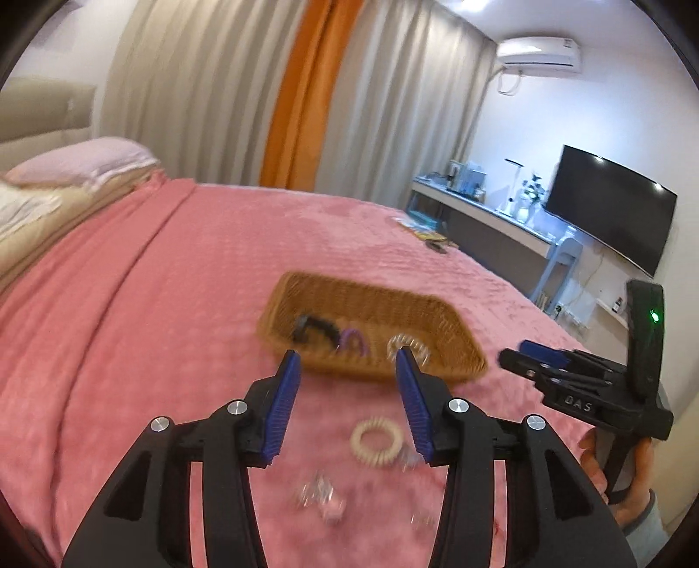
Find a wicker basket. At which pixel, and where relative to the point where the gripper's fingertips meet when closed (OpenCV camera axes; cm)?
(441, 345), offset (14.7, 5.5, 27.2)

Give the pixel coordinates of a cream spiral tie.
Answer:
(377, 442)

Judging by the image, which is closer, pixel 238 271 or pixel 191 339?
pixel 191 339

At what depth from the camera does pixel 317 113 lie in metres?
1.647

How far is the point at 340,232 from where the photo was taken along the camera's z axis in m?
0.855

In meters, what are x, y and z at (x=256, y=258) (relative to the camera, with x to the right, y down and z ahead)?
(-0.202, -0.067, 0.556)

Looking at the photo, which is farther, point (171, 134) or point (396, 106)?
point (396, 106)

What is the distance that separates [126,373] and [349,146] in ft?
6.743

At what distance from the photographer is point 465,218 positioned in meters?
2.167

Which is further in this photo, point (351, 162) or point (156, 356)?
point (351, 162)

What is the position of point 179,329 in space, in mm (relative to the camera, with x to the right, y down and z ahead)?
(-234, 55, 314)

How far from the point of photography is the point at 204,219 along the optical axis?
0.699 m

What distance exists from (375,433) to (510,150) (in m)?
2.403

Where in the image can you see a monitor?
(612,210)

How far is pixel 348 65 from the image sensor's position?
1.525 m

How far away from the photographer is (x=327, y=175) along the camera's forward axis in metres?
1.954

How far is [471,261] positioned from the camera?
980 mm

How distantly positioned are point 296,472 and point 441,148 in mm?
2570

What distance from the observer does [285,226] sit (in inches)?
31.13

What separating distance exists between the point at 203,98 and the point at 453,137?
2.143 metres
